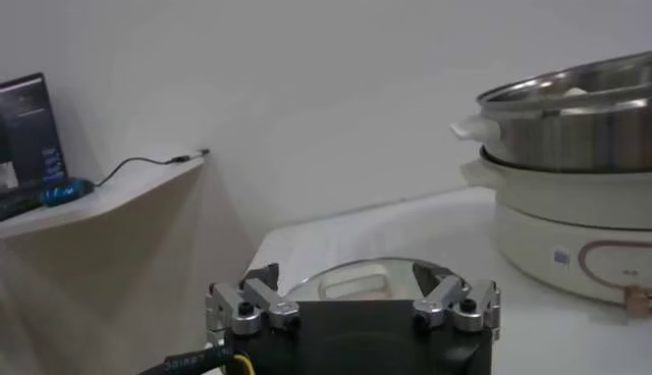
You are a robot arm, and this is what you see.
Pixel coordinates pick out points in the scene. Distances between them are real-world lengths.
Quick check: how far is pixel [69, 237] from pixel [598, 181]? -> ~1110mm.
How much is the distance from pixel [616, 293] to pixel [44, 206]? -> ~790mm.
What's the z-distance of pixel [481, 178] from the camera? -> ~418mm.
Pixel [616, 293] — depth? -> ~324mm.
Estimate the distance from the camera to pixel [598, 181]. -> ~301mm.
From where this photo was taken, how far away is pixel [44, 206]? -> ~554mm.
